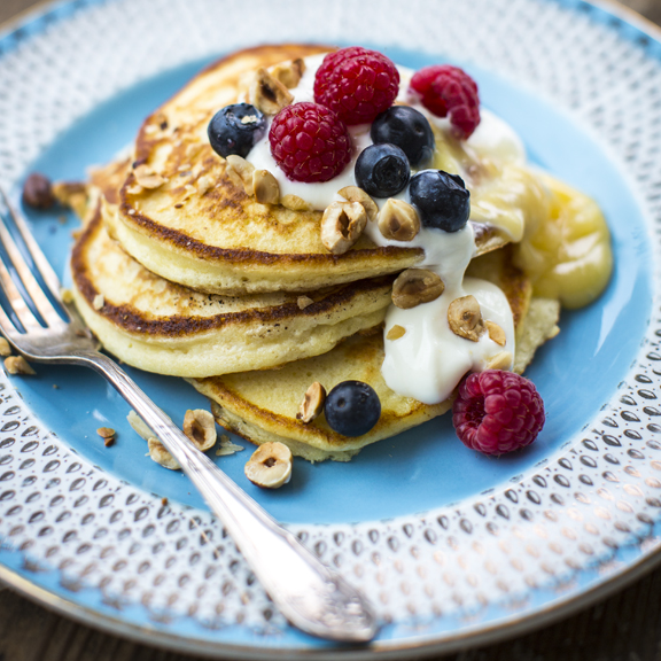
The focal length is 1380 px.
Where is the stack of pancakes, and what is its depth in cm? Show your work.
Location: (250, 281)
Opposite edges: (92, 188), (522, 367)
Size in pixels = √((522 - 92)² + (367 - 188)²) = 466 px
Physical size ≈ 11.5 cm
Depth = focal length × physical size / size in pixels = 1380 × 11.5 / 466 = 34.1 cm
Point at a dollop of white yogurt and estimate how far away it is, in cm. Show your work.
Location: (441, 250)
Opposite edges: (324, 54), (461, 374)
Size in pixels = √((461 - 324)² + (374 - 54)²) = 348 px
Physical size ≈ 8.4 cm
Depth = focal length × physical size / size in pixels = 1380 × 8.4 / 348 = 33.3 cm
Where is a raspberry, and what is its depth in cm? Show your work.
Location: (497, 412)
Opposite edges: (452, 406), (544, 418)
Size in pixels = √((544 - 452)² + (418 - 406)²) = 93 px
Physical size ≈ 2.1 cm
Depth = focal length × physical size / size in pixels = 1380 × 2.1 / 93 = 31.2 cm
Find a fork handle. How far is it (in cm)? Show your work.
Location: (255, 529)
Opposite edges: (90, 355), (360, 642)
Size in pixels = √((360 - 90)² + (642 - 355)²) = 394 px
Physical size ≈ 8.2 cm
Depth = focal length × physical size / size in pixels = 1380 × 8.2 / 394 = 28.7 cm
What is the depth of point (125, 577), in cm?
28.8
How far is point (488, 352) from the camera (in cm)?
33.2
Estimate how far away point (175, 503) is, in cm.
30.9
